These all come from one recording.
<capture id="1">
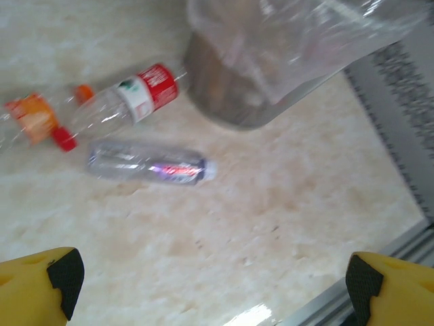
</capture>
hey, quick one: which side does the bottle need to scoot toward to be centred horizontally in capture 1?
right
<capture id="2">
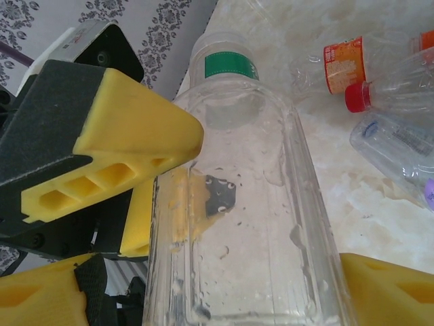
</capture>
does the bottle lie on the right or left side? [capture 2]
right
